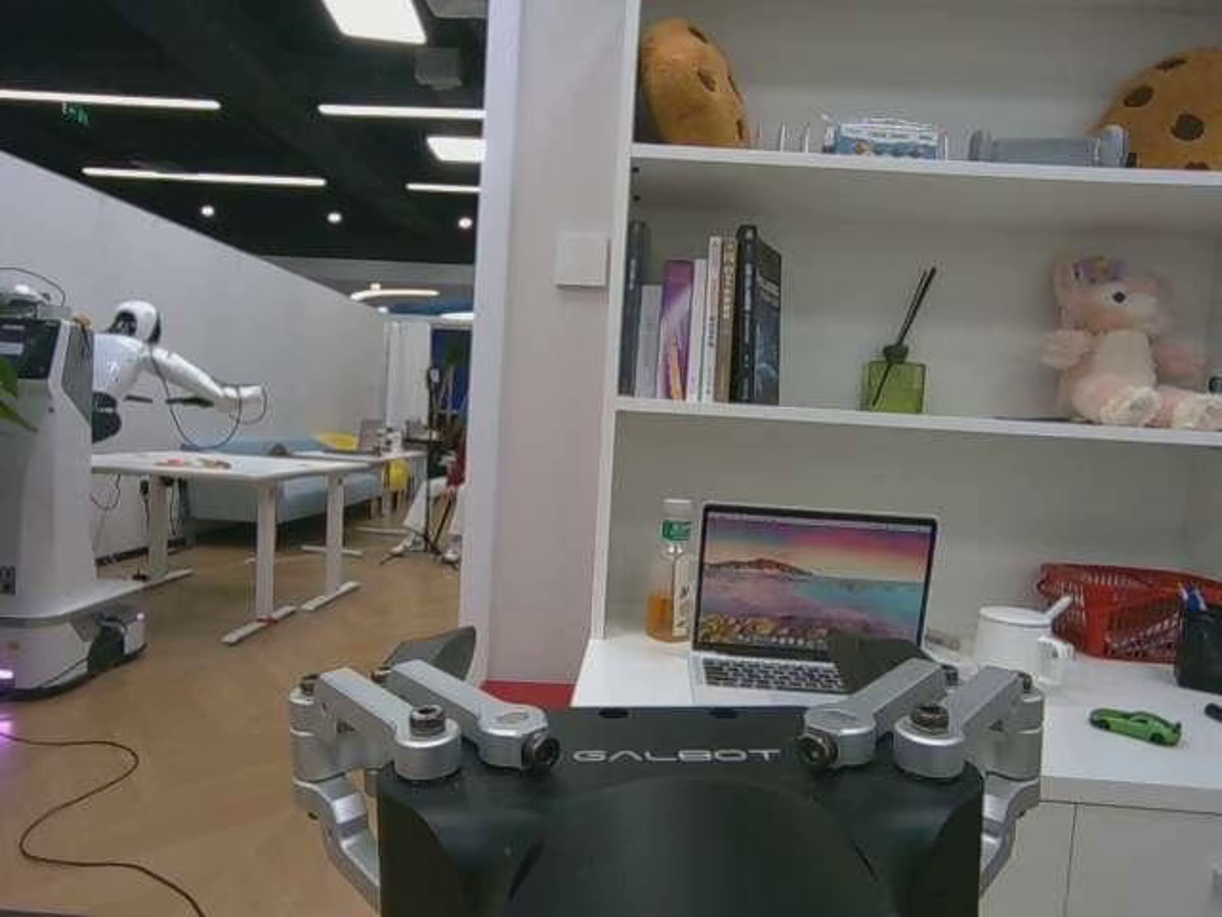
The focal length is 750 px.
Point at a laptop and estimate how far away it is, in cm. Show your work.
Position in the image: (810, 608)
Edge pixels: (697, 603), (924, 617)
Span in pixels = √((924 - 697)² + (617 - 603)²) = 227 px
Physical span ≈ 29.2 cm
Distance from the camera = focal length · physical span / span in pixels = 750 · 29.2 / 227 = 96.5 cm
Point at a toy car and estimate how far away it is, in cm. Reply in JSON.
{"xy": [1137, 726], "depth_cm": 81.0}
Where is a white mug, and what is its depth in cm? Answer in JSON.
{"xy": [1011, 642], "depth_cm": 92.2}
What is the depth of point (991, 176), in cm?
99.9
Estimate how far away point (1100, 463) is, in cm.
124.9
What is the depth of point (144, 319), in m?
2.964
